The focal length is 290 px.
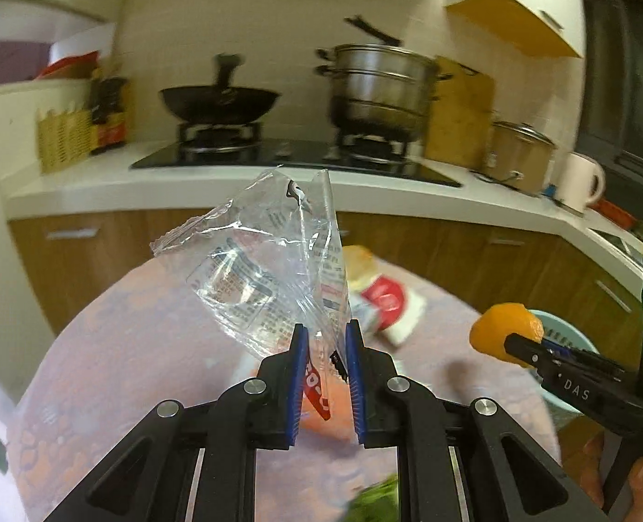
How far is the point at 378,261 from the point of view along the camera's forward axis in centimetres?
44.8

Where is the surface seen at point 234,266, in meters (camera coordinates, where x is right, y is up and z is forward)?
(-0.049, -0.003, 0.156)

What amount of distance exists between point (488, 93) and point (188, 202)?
122.1cm

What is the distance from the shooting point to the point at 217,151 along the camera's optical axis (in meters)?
0.58

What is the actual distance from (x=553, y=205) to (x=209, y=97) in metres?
1.15

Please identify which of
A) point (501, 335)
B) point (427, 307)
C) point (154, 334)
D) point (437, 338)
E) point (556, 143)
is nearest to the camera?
point (501, 335)

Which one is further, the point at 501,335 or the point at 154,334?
the point at 154,334

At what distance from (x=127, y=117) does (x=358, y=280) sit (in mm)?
956

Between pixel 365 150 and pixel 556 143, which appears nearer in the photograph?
pixel 365 150

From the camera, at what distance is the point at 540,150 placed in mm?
711

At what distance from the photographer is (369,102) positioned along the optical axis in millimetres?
597

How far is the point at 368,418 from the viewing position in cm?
6.8

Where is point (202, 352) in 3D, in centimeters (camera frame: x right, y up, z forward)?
(-12.0, -9.2, 25.7)

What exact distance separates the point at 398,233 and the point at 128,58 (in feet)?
3.51

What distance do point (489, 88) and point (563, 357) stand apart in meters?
1.25

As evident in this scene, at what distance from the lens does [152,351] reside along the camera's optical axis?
242 millimetres

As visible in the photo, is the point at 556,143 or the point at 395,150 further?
the point at 556,143

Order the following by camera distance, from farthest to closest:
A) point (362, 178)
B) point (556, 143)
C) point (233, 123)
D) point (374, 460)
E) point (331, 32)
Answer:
1. point (556, 143)
2. point (331, 32)
3. point (233, 123)
4. point (362, 178)
5. point (374, 460)

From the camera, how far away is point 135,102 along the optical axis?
2.390 feet

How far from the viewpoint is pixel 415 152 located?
1019 millimetres

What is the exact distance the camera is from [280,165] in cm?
50.6

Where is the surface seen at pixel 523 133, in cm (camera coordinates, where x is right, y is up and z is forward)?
(68.1, 43.3, 71.3)

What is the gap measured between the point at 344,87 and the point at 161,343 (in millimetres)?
664
